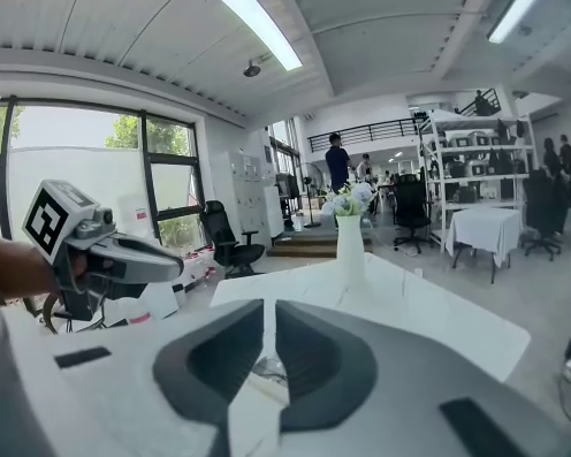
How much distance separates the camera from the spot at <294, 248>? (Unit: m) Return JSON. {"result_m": 3.155}
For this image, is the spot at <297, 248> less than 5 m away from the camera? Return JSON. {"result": true}
